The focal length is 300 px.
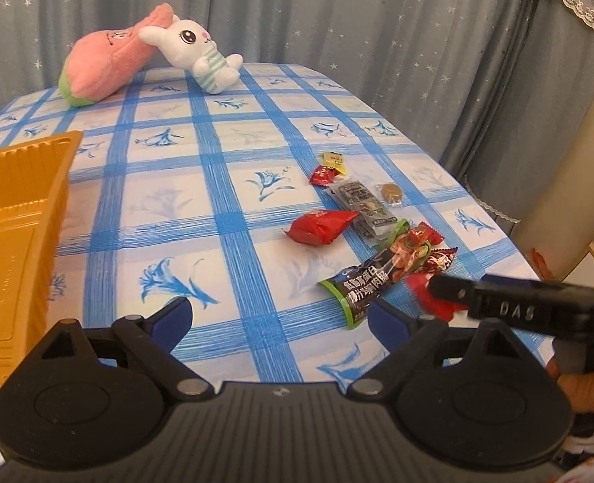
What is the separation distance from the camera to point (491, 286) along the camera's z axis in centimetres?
16.2

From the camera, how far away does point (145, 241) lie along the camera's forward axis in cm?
24.0

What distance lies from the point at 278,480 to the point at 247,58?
81.1 centimetres

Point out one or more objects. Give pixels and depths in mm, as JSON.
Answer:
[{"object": "white plush rabbit", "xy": [199, 51], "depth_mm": 401}, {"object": "grey starred curtain", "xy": [329, 19], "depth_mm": 683}, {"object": "brown candy", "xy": [391, 193], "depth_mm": 334}, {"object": "blue-checked tablecloth", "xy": [225, 199], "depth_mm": 295}, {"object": "grey packet", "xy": [363, 203], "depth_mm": 294}, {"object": "red packet", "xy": [321, 225], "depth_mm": 256}]

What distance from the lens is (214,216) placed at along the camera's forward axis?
0.277 meters

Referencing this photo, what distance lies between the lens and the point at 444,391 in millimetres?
56

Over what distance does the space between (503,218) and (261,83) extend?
3.980 ft

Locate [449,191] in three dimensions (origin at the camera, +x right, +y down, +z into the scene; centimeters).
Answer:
(22.1, -6.9, 38.6)

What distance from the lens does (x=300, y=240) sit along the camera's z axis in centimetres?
26.6

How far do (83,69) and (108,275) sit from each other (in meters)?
0.371

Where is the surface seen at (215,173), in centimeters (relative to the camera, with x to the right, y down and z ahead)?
(-9.1, -7.6, 32.2)

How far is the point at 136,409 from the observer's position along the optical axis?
4.8 cm

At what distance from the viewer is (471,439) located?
0.041m

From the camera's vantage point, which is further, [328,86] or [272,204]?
[328,86]

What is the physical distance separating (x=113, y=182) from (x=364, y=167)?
1.023 ft

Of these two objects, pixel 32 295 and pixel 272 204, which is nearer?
pixel 32 295

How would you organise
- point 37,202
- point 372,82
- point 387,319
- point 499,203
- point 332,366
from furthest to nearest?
1. point 499,203
2. point 372,82
3. point 37,202
4. point 332,366
5. point 387,319

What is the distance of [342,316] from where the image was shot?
8.96 inches
